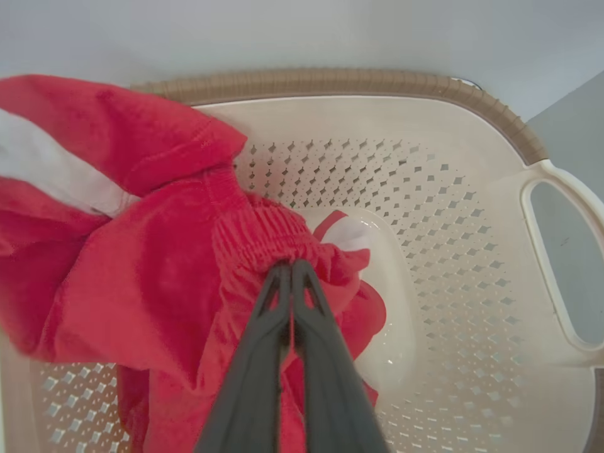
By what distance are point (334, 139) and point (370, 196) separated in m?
0.07

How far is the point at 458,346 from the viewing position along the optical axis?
213mm

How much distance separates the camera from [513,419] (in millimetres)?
171

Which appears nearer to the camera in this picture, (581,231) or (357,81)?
(357,81)

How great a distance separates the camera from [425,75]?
0.16 m

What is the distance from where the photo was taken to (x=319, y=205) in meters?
0.26

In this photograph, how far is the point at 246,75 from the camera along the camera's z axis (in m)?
0.14

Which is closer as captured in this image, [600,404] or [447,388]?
[600,404]

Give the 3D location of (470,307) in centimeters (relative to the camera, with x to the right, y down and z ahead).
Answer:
(11.0, 5.3, 20.4)

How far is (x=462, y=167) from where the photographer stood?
184 millimetres

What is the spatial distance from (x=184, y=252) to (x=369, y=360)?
0.21 metres

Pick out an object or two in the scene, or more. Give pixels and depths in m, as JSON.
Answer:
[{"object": "clothes", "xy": [140, 271], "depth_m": 0.122}]

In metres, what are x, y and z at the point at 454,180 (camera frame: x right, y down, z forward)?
(0.095, -0.028, 0.191)

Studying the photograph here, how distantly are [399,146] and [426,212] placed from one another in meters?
0.05

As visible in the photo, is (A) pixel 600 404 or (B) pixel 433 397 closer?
(A) pixel 600 404

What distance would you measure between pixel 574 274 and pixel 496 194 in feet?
0.94

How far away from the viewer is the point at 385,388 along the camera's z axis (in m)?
0.26

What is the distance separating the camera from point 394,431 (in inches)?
8.74
